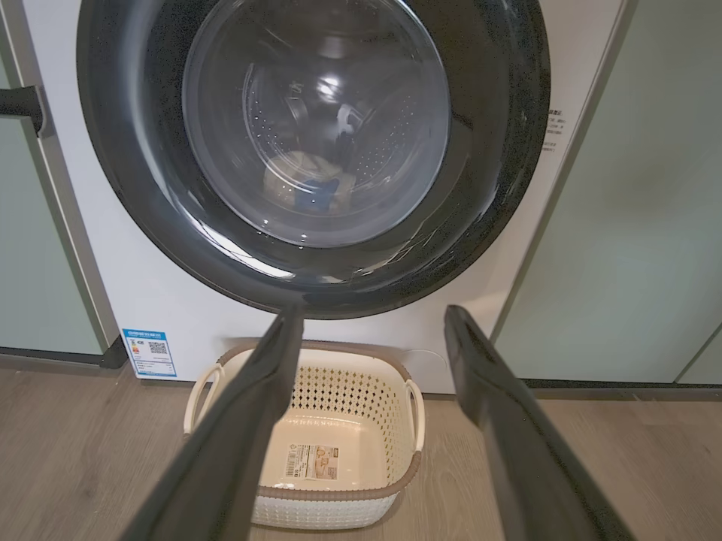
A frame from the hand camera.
the washing machine door located at (497, 149) observed depth:
0.39 m
distance between the clothes located at (307, 184) and the surface at (520, 194):
0.25 m
spatial distance the washing machine door located at (497, 149) to the basket located at (353, 386):
0.43 m
